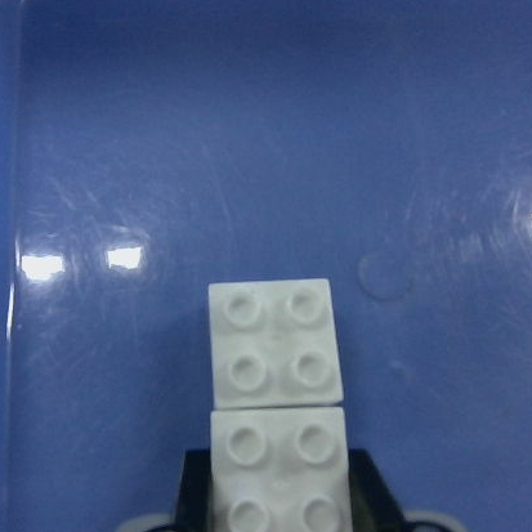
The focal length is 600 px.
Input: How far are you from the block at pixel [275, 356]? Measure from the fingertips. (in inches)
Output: About 1.4 in straight-line.
